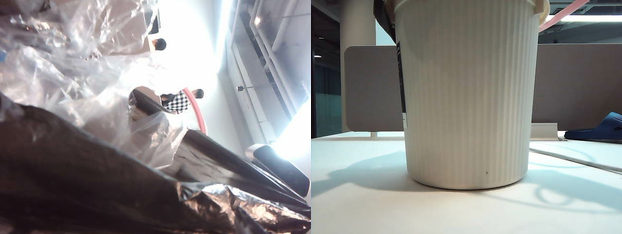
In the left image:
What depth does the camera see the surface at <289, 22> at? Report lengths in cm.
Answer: 409.2 cm
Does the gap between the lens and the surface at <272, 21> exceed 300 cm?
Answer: Yes
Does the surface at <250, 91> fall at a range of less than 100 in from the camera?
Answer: No
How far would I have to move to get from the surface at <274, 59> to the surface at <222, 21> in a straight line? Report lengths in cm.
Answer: 157.6 cm
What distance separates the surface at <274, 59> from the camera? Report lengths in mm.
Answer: 4574 mm
